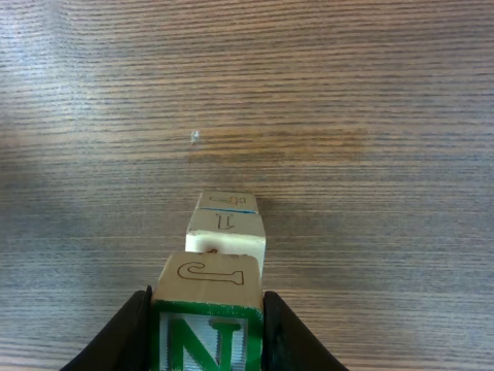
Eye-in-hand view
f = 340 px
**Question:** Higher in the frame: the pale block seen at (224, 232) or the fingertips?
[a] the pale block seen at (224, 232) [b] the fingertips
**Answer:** a

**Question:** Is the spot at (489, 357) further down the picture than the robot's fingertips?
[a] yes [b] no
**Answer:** a

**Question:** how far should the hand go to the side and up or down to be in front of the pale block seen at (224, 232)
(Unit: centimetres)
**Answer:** 0.7 cm to the right, 0.1 cm up

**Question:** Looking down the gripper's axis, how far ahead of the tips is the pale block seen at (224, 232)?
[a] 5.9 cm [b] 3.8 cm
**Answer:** b

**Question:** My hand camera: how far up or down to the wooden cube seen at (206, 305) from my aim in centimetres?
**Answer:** 0.7 cm up

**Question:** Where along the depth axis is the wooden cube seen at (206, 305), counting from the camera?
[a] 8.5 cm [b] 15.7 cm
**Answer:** a

